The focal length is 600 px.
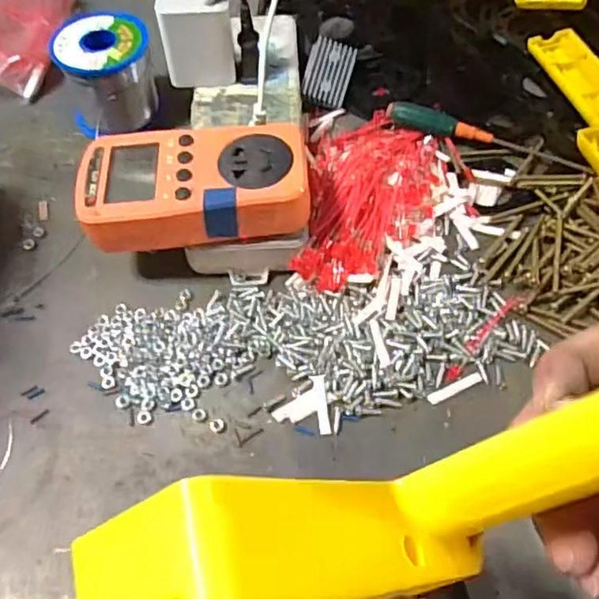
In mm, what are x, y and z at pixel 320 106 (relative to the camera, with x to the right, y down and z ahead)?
(16, -145, 450)

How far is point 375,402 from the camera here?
1.065 ft

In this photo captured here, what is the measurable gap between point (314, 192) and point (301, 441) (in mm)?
152

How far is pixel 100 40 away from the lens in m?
0.407

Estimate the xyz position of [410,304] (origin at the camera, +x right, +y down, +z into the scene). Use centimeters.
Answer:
(6.5, 0.3, 35.2)

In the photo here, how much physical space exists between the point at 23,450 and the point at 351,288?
0.201m

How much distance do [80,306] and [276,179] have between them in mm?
145

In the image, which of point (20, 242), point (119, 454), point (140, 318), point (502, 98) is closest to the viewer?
point (119, 454)

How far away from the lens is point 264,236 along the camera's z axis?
1.123ft

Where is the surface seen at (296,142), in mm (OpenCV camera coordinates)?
(-2, -89, 338)

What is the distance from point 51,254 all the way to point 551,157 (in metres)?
0.346

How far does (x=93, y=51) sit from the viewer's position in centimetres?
39.8

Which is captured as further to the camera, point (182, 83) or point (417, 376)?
point (182, 83)

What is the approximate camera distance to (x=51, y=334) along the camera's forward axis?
355mm

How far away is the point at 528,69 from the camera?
460mm

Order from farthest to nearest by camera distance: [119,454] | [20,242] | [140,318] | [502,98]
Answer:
1. [502,98]
2. [20,242]
3. [140,318]
4. [119,454]

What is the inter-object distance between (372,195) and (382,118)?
90mm

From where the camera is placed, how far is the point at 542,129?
0.432 metres

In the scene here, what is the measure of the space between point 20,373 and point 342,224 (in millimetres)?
204

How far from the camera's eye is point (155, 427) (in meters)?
0.323

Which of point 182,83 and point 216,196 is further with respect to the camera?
point 182,83

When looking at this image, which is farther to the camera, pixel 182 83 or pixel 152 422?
pixel 182 83

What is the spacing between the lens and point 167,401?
12.94 inches
